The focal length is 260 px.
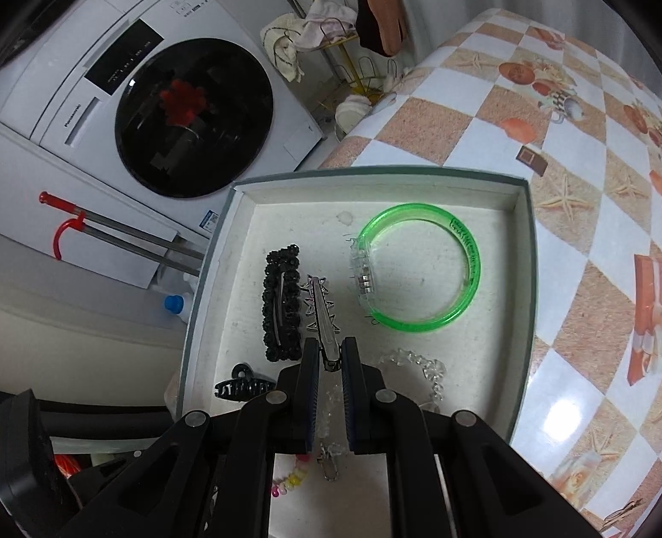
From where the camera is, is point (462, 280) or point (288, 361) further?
point (288, 361)

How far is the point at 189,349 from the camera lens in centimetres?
17.2

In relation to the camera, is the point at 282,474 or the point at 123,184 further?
the point at 123,184

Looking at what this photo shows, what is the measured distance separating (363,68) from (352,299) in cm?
107.2

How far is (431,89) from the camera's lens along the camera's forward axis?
195 mm

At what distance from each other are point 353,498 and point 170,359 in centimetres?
67.9

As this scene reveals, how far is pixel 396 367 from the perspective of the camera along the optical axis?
0.462 ft

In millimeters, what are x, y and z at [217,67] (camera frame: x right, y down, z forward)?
(-313, -569, 519)

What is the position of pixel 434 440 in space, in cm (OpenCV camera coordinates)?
(3.0, 4.9, 5.9)

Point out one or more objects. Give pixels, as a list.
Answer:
- washing machine [121, 96]
- green bangle [420, 271]

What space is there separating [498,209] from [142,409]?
3.179 ft

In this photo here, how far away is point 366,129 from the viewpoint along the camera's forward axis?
8.21 inches

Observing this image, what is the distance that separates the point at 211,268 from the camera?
18.8 cm

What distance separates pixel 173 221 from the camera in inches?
28.71

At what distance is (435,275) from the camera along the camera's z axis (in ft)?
0.484

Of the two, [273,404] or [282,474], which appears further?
[282,474]

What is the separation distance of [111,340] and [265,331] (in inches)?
21.38

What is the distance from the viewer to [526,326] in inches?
3.86
